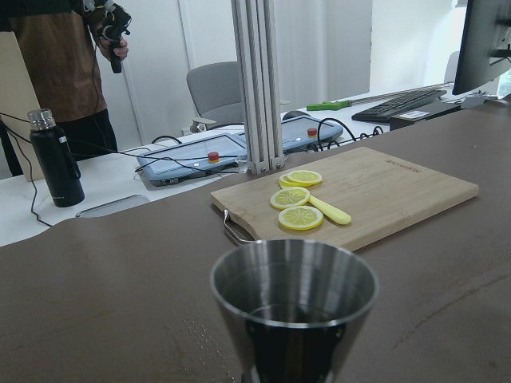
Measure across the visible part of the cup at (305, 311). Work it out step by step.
Real size ≈ 6.4 cm
Edges: (222, 311), (369, 311)
Apparent size = 369 - 222 = 147 px
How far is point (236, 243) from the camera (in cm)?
48.9
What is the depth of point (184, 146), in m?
1.125
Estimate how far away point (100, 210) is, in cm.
76.5
